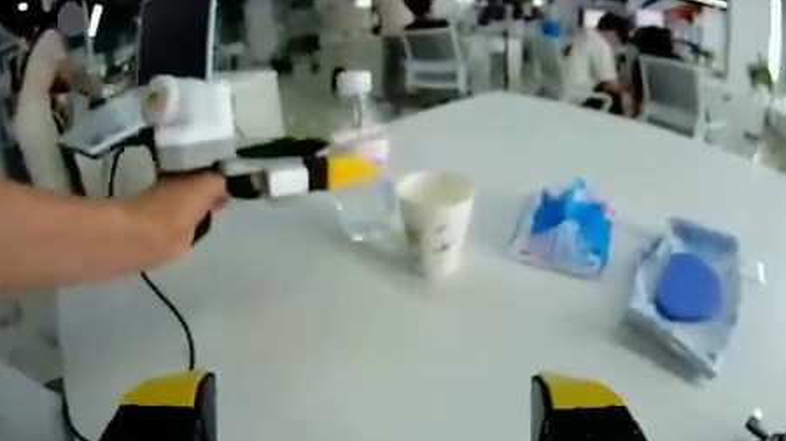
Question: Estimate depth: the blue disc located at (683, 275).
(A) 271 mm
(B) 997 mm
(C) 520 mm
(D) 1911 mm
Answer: A

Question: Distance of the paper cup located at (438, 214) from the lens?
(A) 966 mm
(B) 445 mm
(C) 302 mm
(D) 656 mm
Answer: C

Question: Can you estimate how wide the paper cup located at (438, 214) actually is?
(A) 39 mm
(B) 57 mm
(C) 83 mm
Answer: B

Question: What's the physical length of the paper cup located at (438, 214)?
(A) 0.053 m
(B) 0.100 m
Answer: B

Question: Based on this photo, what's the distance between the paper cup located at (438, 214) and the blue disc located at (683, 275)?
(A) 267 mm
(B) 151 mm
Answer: A

